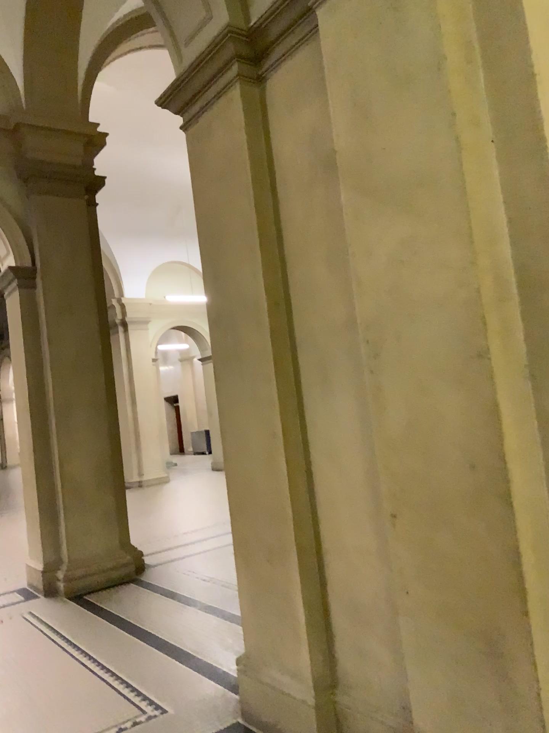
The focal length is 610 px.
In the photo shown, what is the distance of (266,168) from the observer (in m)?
2.80

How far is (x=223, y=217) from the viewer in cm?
297

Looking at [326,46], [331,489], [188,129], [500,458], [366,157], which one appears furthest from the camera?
[188,129]

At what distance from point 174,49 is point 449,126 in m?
1.90

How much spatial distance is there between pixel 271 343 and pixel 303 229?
1.73ft

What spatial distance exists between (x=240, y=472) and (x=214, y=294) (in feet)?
2.90

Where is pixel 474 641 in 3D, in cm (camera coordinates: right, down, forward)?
(64, 89, 192)

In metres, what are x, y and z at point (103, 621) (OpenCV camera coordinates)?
(-1.29, 1.99, 4.60)

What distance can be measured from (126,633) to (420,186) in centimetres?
373

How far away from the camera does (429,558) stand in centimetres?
205

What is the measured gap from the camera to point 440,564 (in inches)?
79.3

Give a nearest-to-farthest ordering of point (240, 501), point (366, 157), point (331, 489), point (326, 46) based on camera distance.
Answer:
point (366, 157), point (326, 46), point (331, 489), point (240, 501)

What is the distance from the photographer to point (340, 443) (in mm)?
2508

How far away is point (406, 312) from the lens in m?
2.09

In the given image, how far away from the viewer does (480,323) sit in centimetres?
190

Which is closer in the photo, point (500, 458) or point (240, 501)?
point (500, 458)

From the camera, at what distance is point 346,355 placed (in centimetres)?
243

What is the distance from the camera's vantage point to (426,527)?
206 centimetres

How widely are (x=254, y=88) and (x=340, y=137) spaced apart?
0.74m

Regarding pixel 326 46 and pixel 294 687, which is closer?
pixel 326 46

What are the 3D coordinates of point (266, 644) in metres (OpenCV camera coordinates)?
(-0.03, 1.35, 2.88)

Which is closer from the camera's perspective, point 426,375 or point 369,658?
point 426,375

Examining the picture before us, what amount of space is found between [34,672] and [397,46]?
394 centimetres
